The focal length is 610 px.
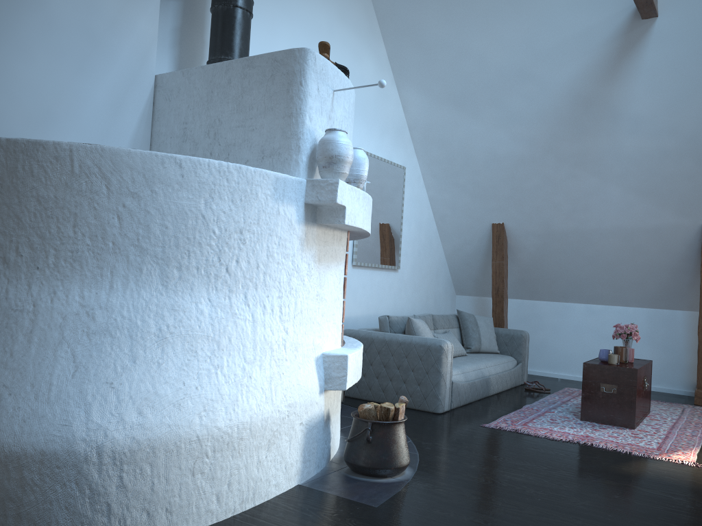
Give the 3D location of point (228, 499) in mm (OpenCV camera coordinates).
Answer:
(-535, 1035, 2656)

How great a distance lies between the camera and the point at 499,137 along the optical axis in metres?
6.64

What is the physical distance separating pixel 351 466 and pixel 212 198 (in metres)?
1.66

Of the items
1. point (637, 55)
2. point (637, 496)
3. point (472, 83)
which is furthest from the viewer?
point (472, 83)

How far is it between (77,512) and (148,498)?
26 centimetres

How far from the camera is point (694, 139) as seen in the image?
5.72m

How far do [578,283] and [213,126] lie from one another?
17.4ft

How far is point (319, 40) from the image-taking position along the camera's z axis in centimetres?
562

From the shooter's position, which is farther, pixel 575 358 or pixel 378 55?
pixel 575 358

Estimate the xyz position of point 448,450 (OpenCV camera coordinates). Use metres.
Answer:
(0.63, 1.22, 3.96)

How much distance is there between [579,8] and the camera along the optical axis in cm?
548

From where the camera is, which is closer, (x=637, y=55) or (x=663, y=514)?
(x=663, y=514)

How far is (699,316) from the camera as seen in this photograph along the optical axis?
20.6ft

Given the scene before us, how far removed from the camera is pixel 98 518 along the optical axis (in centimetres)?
224

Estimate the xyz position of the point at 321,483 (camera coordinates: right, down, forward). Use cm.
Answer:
(-15, 116, 320)

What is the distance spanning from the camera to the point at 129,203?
8.76ft

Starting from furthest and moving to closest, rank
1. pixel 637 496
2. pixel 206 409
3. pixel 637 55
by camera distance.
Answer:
pixel 637 55 > pixel 637 496 > pixel 206 409

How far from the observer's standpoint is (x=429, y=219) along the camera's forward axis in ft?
25.1

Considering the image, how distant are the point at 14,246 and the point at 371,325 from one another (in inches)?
172

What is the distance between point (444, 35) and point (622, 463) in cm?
436

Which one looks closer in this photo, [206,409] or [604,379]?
[206,409]

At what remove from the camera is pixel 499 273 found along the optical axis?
24.3 feet

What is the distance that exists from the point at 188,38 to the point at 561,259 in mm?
4953
